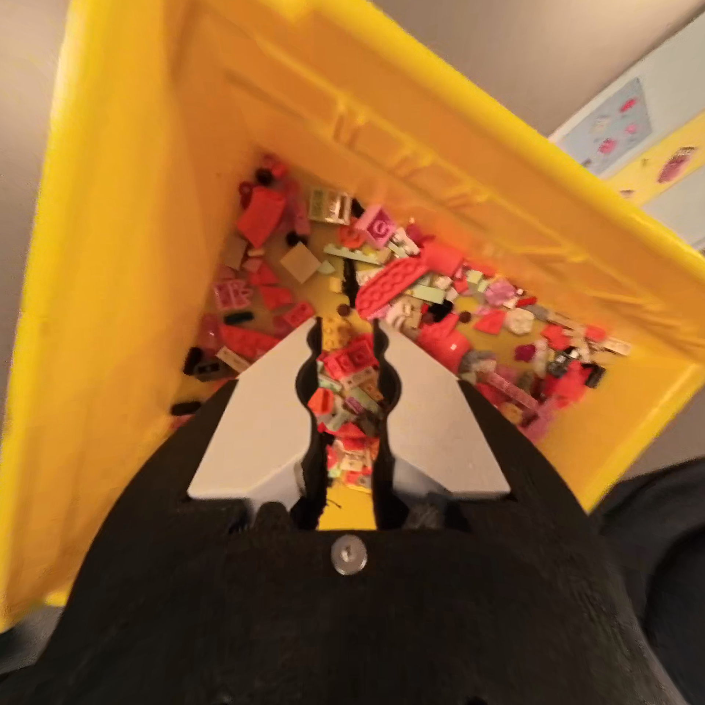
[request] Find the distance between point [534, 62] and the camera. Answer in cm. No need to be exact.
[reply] 15cm
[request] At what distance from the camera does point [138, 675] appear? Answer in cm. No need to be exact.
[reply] 4cm
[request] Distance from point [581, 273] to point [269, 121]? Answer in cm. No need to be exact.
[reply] 14cm
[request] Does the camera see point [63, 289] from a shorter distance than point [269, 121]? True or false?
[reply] True
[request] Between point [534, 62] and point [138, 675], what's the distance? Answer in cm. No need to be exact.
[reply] 25cm
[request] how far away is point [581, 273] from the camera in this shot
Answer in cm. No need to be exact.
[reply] 13cm
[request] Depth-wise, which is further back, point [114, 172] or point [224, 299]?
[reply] Point [224, 299]
